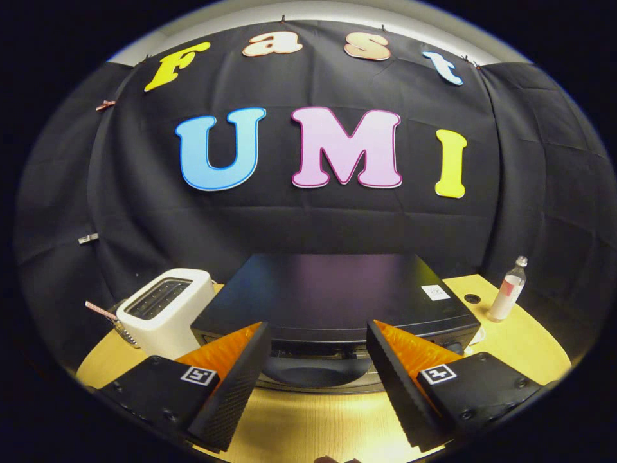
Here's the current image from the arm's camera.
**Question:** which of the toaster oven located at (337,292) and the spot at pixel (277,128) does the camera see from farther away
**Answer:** the spot at pixel (277,128)

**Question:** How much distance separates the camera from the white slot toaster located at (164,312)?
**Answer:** 23.5 centimeters

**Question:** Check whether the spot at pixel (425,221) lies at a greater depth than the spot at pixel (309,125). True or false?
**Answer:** true

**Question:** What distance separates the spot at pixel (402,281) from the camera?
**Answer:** 27.4 centimeters

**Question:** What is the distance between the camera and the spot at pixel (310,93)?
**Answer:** 56.9 centimeters

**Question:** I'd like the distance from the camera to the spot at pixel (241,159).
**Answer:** 62.3 centimeters

